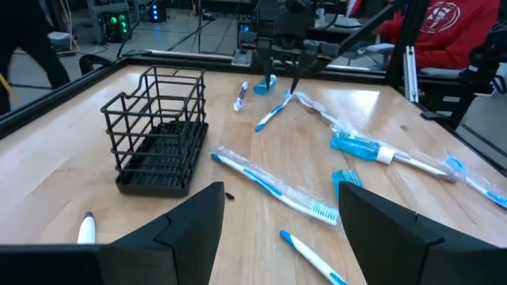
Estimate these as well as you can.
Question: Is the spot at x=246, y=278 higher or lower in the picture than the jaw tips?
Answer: Lower.

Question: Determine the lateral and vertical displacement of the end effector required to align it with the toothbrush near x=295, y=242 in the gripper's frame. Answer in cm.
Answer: Right 2.6cm, down 11.3cm.

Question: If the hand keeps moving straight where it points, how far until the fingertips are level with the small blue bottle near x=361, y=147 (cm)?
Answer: Approximately 25.8cm.

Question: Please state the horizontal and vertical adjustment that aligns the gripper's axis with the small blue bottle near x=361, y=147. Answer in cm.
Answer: Right 14.5cm, down 7.7cm.

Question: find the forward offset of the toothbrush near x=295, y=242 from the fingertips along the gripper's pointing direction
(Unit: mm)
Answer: Approximately 98mm.

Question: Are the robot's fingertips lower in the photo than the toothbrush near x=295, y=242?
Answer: No.

